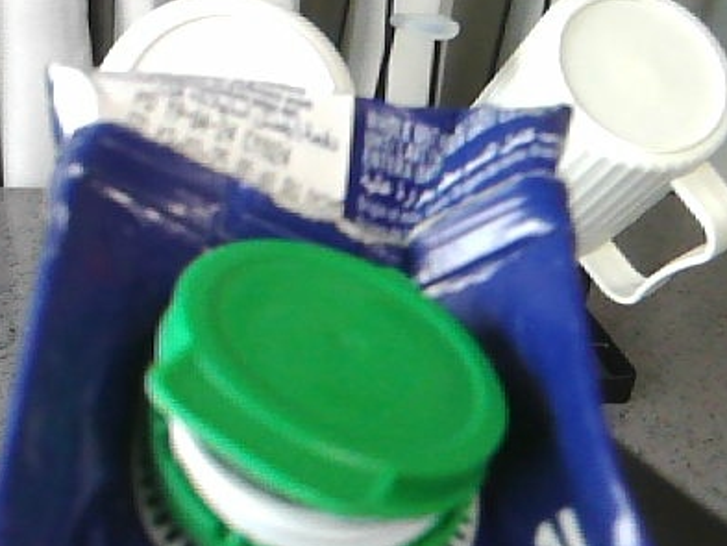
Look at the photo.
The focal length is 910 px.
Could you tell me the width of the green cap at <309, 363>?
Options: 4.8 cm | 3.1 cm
3.1 cm
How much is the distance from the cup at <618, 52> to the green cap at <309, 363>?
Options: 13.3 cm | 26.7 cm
26.7 cm
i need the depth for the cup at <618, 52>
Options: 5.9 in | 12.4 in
12.4 in
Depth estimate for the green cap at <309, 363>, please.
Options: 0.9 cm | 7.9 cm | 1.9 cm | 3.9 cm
7.9 cm
